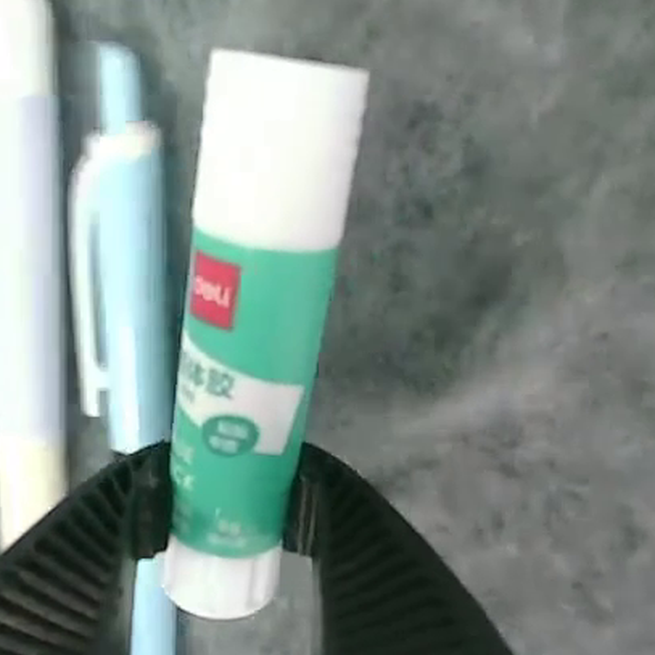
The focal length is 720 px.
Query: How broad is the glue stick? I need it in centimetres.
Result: 2.1 cm.
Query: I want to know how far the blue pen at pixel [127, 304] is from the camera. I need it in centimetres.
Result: 12.7 cm.
